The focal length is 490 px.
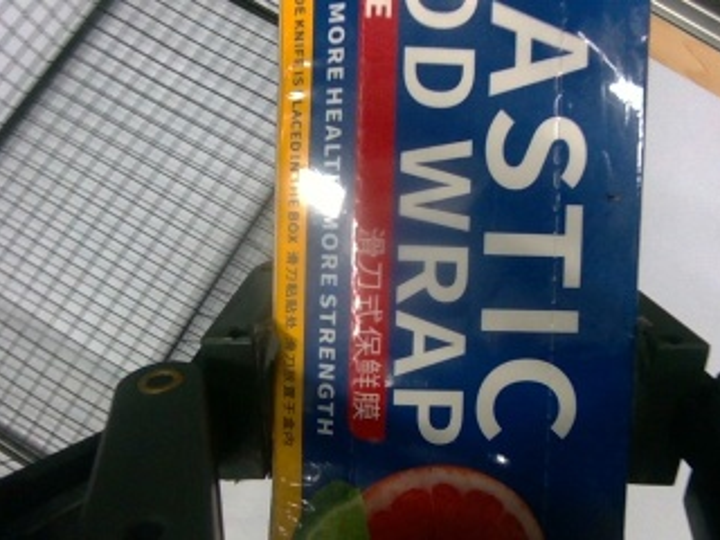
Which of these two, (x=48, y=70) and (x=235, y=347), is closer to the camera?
(x=235, y=347)

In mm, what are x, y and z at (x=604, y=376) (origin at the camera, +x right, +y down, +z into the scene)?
(31, 14, 61)

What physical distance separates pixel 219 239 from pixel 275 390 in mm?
263

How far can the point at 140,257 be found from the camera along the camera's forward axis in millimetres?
312

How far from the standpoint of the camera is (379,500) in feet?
0.203

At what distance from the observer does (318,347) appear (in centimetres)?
6.4

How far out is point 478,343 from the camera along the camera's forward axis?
0.061m

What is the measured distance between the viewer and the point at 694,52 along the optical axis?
334mm

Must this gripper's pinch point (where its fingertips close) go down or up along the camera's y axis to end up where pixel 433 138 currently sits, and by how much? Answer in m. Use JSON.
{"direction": "up", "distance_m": 0.023}

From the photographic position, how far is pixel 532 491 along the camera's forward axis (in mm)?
62

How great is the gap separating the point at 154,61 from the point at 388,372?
337mm

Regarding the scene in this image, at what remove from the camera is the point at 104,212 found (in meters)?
0.315

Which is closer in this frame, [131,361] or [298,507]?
[298,507]

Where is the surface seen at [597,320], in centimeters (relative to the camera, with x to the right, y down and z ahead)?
(3.0, 0.6, 6.0)

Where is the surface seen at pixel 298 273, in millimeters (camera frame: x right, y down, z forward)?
(-8, 0, 63)

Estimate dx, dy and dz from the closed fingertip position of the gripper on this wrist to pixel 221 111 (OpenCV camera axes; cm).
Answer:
(-10.4, -11.1, 21.2)

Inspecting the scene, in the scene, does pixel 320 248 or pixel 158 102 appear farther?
pixel 158 102

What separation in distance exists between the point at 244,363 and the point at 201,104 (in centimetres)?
30.1

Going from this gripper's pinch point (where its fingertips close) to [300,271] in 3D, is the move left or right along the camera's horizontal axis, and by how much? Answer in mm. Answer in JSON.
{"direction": "left", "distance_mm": 21}

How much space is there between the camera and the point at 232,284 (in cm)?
31.0

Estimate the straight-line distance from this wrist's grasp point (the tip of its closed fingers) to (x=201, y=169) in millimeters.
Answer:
248

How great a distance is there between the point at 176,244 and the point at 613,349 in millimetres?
293

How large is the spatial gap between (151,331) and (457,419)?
0.927 feet

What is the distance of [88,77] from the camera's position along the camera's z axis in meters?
0.327

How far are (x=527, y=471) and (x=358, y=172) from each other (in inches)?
1.72
